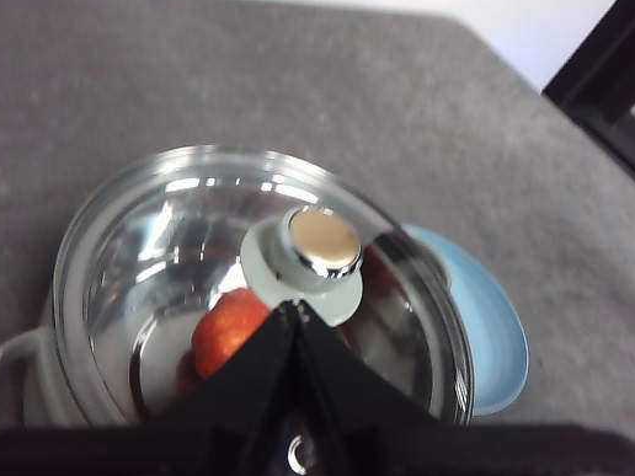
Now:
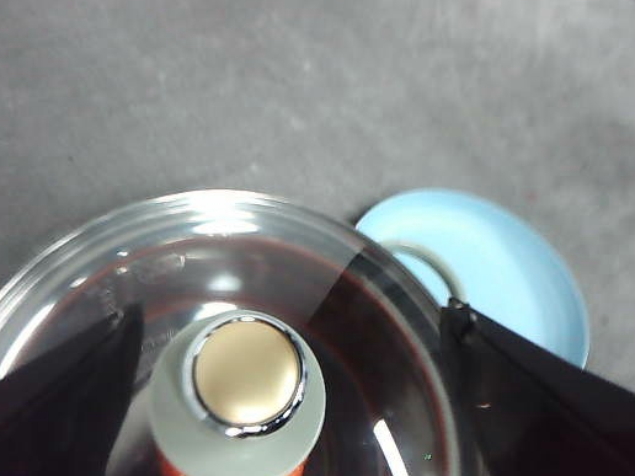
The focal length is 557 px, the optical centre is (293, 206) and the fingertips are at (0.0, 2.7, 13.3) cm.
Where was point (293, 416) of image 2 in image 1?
[346, 280]
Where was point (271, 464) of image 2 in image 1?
[329, 309]
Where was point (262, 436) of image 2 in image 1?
[331, 278]
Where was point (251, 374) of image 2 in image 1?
[325, 241]
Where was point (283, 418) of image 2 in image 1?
[346, 271]
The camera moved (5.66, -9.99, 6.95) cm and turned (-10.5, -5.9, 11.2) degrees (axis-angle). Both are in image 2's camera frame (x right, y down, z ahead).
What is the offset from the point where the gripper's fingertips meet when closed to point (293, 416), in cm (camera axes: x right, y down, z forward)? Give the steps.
Match in image 1: (346, 280)
Lens distortion: small
Without the rotation = (346, 280) rotated by (10.5, 5.9, -11.2) degrees = (408, 161)
Parallax in y = 161 - 416 = -255 px
Pixels from centre = 161 - 206 = -45 px
Depth = (focal length · move down - pixels from centre · move ahead) / parallax = (557 · (-9.99) - (-45) · 6.95) / (-255) = (-5564.43 - (-312.75)) / (-255) = -5251.68 / (-255) = 20.6 cm
Right of the camera = (x - centre x) · depth / focal length = (293 - 293) · 20.6 / 557 = 0.0 cm
Down from the camera = (y - centre y) · depth / focal length = (416 - 206) · 20.6 / 557 = 7.8 cm
From the fingertips = (right, down, depth) - fingertips = (0.0, 7.8, 20.6) - (0.0, 2.7, 13.3) = (0.0, 5.1, 7.3) cm
Between the fingers? no
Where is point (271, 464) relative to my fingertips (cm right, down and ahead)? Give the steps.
Match in image 1: (329, 309)
Lens distortion: small
Without the rotation = (329, 309) rotated by (10.5, 5.9, -11.2) degrees = (395, 193)
Parallax in y = 193 - 464 = -271 px
Pixels from centre = 193 - 206 = -13 px
Depth = (focal length · move down - pixels from centre · move ahead) / parallax = (557 · (-9.99) - (-13) · 6.95) / (-271) = (-5564.43 - (-90.35)) / (-271) = -5474.08 / (-271) = 20.2 cm
Right of the camera = (x - centre x) · depth / focal length = (271 - 293) · 20.2 / 557 = -0.8 cm
Down from the camera = (y - centre y) · depth / focal length = (464 - 206) · 20.2 / 557 = 9.4 cm
From the fingertips = (right, down, depth) - fingertips = (-0.8, 9.4, 20.2) - (0.0, 2.7, 13.3) = (-0.8, 6.7, 6.9) cm
Between the fingers? no
